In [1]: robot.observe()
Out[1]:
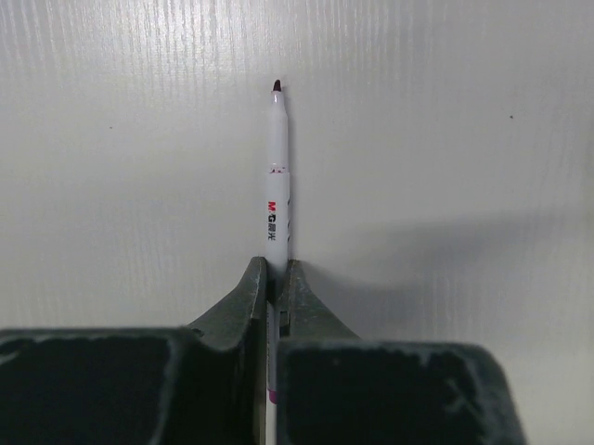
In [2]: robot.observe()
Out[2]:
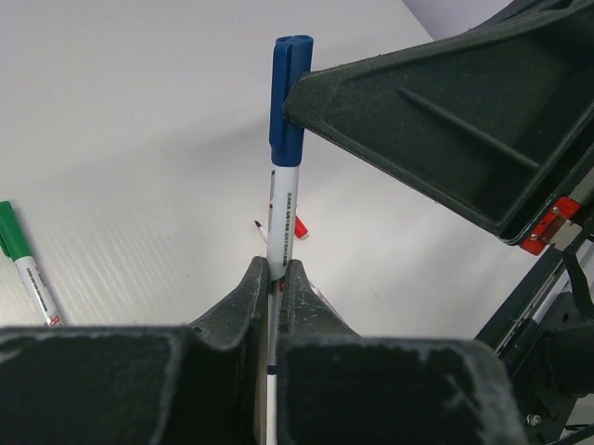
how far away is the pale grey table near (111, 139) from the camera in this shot 29.1 cm
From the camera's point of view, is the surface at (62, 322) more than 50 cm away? no
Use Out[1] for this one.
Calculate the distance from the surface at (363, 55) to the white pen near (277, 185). 5.6 cm
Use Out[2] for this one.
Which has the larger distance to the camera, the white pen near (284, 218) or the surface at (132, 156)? the surface at (132, 156)
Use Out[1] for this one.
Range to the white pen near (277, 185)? 13.8 cm
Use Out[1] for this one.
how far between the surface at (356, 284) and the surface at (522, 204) 7.1 cm
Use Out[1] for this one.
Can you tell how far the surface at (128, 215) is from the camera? 14.8 cm
